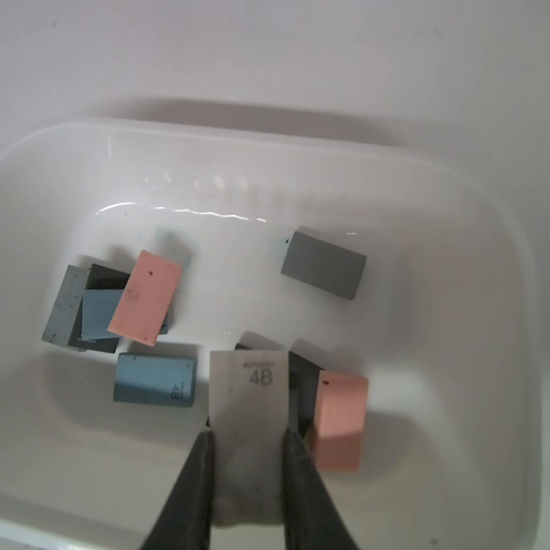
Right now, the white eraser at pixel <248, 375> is 0.8 inches from the gripper tips.
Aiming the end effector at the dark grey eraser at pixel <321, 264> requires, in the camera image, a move up.
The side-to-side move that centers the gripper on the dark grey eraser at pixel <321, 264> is 1.7 inches to the right.
